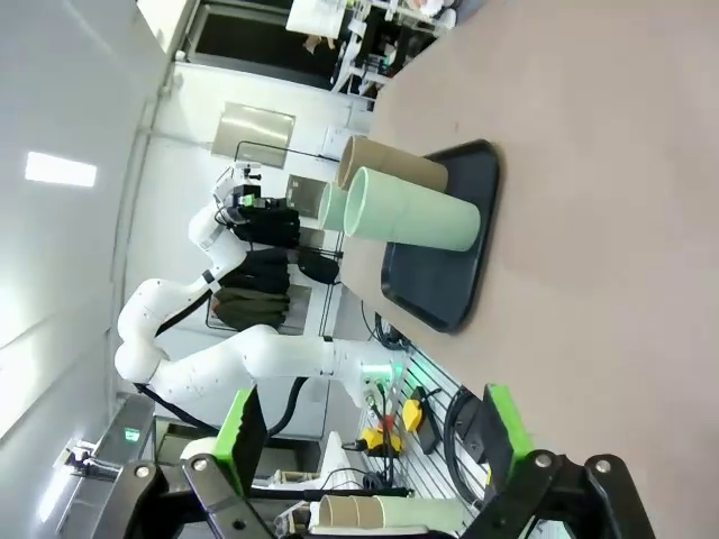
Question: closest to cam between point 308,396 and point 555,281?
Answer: Point 555,281.

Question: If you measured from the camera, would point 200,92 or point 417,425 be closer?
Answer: Point 417,425.

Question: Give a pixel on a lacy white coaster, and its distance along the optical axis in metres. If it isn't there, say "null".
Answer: null

